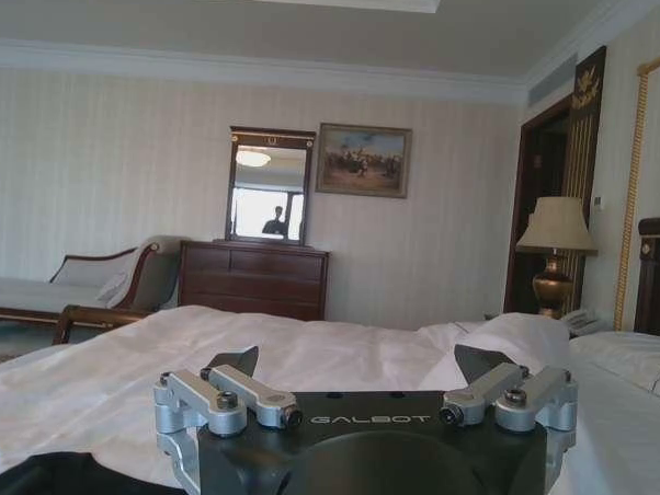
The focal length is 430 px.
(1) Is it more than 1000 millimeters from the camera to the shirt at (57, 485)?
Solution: No
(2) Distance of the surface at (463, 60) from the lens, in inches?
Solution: The depth is 137.2 inches.
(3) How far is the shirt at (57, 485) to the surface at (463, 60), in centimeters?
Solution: Best guess: 373.6 centimeters.
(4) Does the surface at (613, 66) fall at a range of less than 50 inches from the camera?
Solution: No
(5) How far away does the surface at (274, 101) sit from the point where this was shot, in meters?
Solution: About 3.822 meters from the camera.
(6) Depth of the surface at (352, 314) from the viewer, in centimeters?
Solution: Depth: 382.8 centimeters.
